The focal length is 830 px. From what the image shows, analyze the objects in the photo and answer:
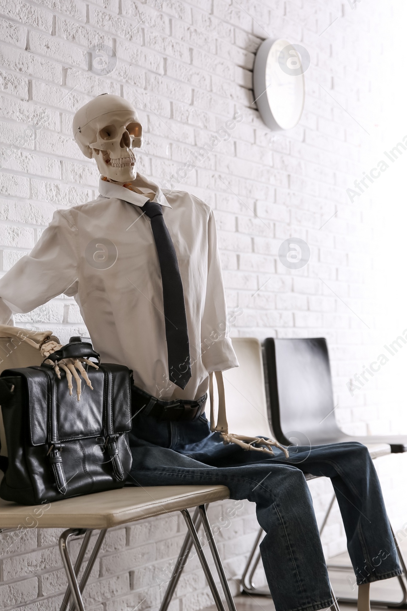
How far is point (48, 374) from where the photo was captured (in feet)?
5.28

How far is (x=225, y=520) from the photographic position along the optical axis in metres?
2.80

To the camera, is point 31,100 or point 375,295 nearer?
point 31,100

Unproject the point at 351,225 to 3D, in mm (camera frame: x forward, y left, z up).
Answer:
(3835, -680, 368)

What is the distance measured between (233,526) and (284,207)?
127cm

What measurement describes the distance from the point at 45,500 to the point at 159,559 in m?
1.03

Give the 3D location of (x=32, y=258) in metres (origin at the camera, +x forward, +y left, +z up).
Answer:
(1.91, 0.39, 0.11)

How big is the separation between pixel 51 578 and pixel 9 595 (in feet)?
0.49

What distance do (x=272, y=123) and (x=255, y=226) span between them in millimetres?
429

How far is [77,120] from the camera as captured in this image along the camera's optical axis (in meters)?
2.04

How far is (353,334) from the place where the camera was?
12.4 feet

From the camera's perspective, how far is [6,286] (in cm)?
188

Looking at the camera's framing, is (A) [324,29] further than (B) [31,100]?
Yes

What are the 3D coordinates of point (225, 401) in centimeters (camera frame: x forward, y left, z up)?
(231, -6, -27)

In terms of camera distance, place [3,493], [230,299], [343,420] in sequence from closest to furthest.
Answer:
[3,493], [230,299], [343,420]

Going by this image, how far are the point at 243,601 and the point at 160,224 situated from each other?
1.42 metres

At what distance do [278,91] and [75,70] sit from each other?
1.16 m

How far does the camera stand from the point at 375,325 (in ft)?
13.1

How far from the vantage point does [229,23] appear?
302 centimetres

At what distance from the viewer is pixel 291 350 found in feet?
9.91

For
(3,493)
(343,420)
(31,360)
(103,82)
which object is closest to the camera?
(3,493)

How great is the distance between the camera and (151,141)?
8.47ft

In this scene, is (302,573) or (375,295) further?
(375,295)
